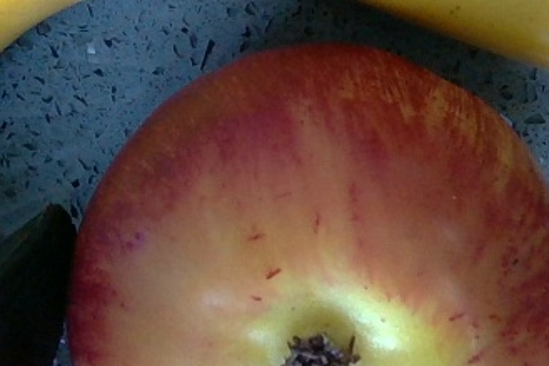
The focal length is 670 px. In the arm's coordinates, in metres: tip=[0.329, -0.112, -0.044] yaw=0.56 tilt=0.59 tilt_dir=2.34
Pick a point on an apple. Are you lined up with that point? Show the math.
Apple: at (329, 276)
Where the gripper would land: (336, 230)
Offset right in the image ≈ -0.001 m
Offset up in the image ≈ -0.001 m
Image right, in the arm's axes = (cos(yaw), sin(yaw)) = (cos(0.56), sin(0.56)) = (0.847, 0.531)
Image up, in the arm's axes = (-sin(yaw), cos(yaw)) = (-0.531, 0.847)
Move = offset right × image right + offset up × image up = -0.001 × (0.847, 0.531) + (-0.001) × (-0.531, 0.847) = (0.000, -0.001) m
Target = tip + move = (0.329, -0.112) + (0.000, -0.001) = (0.329, -0.113) m
Length of the move = √(0.000² + (-0.001)²) = 0.001 m
Lined up (within 0.02 m)? 0.001 < 0.02, so yes
